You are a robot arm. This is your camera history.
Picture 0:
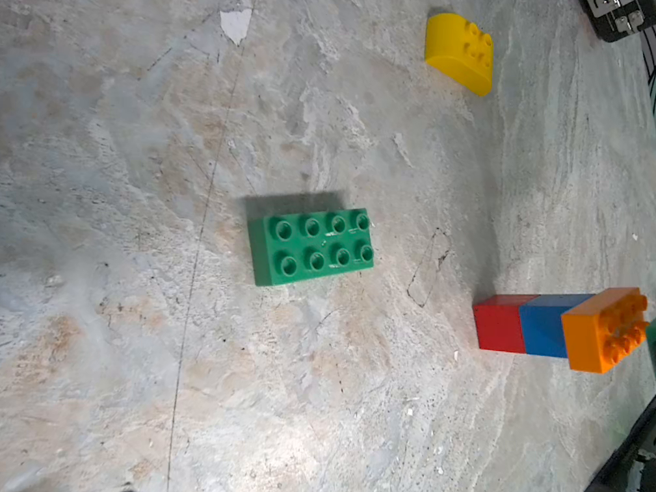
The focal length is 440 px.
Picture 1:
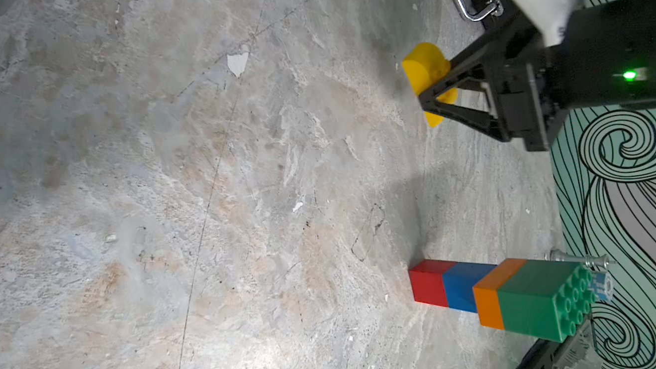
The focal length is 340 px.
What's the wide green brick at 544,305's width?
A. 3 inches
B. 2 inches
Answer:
A. 3 inches
